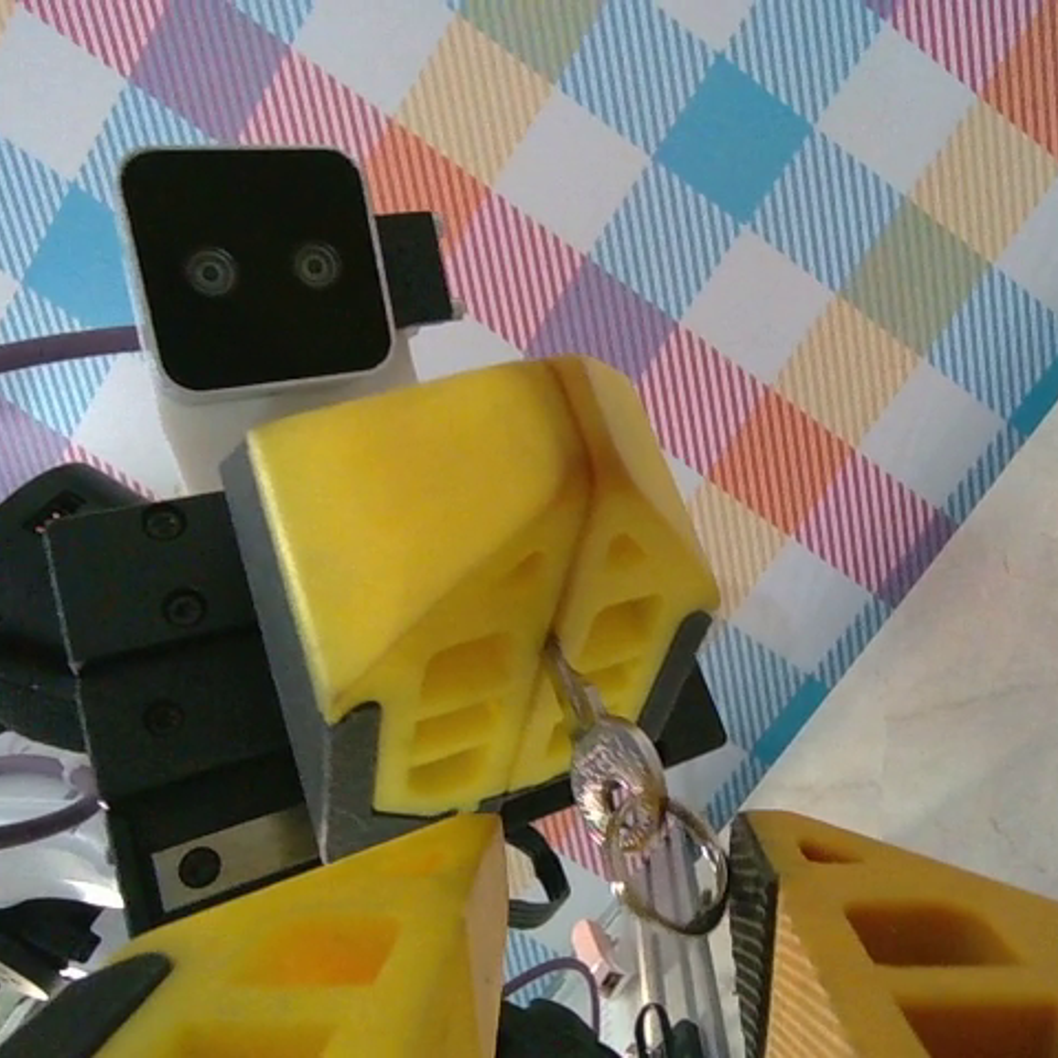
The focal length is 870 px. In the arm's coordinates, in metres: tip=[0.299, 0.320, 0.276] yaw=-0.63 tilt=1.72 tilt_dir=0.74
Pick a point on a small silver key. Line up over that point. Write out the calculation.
Small silver key: pixel (611, 761)
Spot straight below the gripper: (618, 858)
Offset right in the image: about 0.009 m
Offset up in the image: about 0.000 m
Image right, in the arm's axes = (cos(yaw), sin(yaw)) = (cos(-0.63), sin(-0.63)) = (0.808, -0.589)
Image up, in the arm's axes = (-sin(yaw), cos(yaw)) = (0.589, 0.808)
Move = offset right * image right + offset up * image up = 0.009 * (0.808, -0.589) + 0.000 * (0.589, 0.808) = (0.007, -0.005) m
Target = tip + move = (0.299, 0.320) + (0.007, -0.005) = (0.306, 0.315) m
Distance to move = sqrt(0.007^2 + (-0.005)^2) = 0.009 m
Lined up before moving (within 0.02 m)? 0.009 < 0.02, so yes
